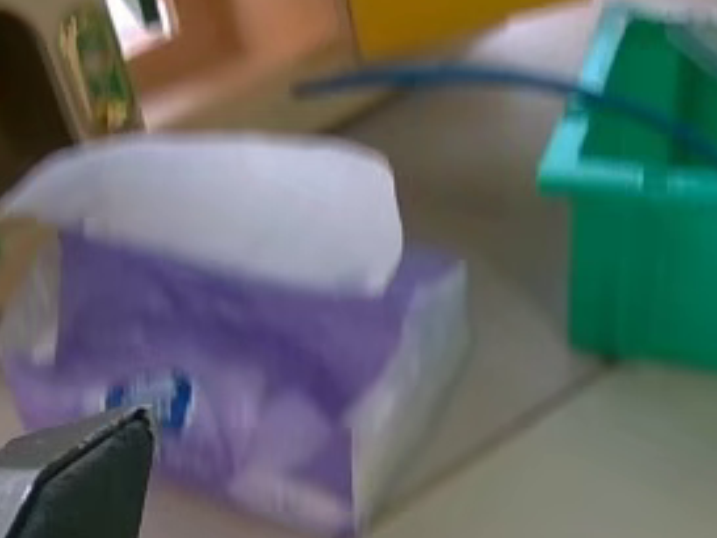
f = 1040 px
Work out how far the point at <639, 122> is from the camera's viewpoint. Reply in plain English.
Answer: Maybe 32.3 cm.
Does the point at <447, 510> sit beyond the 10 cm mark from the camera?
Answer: Yes.
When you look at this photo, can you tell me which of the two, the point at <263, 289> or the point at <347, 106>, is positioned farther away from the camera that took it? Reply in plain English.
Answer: The more distant is the point at <347, 106>.
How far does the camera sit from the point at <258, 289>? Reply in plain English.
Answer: Around 28.9 cm.
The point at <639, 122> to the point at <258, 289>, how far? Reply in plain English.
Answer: Estimated: 13.0 cm.
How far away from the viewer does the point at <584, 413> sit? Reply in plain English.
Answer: Around 26.8 cm.
